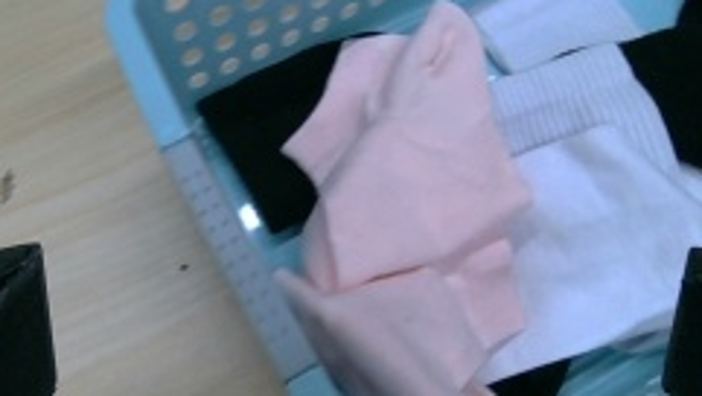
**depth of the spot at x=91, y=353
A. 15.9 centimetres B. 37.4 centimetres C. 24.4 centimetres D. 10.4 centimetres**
C

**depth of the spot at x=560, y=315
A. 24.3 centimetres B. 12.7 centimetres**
A

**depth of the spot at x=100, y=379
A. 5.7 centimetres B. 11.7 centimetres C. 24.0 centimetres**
C

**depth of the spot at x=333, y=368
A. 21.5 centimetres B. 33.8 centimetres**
A

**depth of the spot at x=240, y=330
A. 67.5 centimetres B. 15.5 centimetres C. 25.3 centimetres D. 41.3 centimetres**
C

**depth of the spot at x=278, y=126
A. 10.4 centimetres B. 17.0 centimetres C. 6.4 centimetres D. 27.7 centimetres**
D

